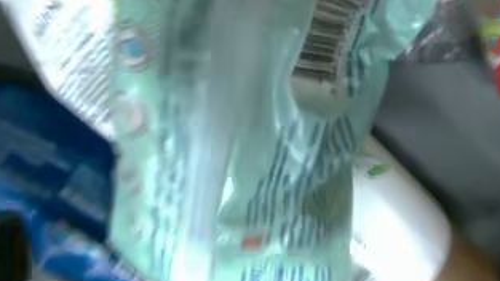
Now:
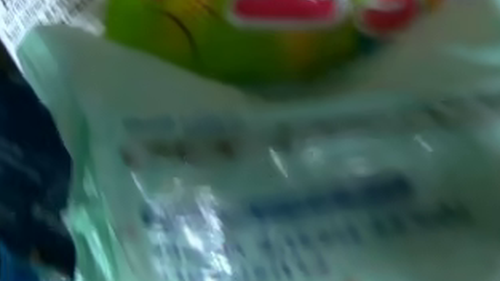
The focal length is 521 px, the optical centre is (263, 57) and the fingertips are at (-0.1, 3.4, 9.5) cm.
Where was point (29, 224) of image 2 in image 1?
[58, 201]
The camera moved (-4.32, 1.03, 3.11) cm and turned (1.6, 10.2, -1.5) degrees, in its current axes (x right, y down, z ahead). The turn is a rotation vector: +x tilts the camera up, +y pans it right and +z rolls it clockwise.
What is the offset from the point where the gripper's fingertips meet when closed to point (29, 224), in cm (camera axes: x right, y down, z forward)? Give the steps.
In image 1: (58, 201)
Lens distortion: small
Without the rotation = (58, 201) rotated by (-1.6, -10.2, 1.5) degrees = (-65, 224)
Parallax in x = -65 - 29 = -94 px
Pixels from centre = -65 - 263 = -328 px
Depth = (focal length × move right - pixels from centre × move ahead) / parallax = (521 × (-4.32) - (-328) × 3.11) / (-94) = (-2250.72 - (-1020.08)) / (-94) = -1230.64 / (-94) = 13.1 cm
Right of the camera = (x - centre x) × depth / focal length = (29 - 263) × 13.1 / 521 = -5.9 cm
Down from the camera = (y - centre y) × depth / focal length = (224 - 57) × 13.1 / 521 = 4.2 cm
From the fingertips = (right, down, depth) - fingertips = (-5.9, 4.2, 13.1) - (-0.1, 3.4, 9.5) = (-5.8, 0.8, 3.6) cm
Would closing now pinch that exact spot? no
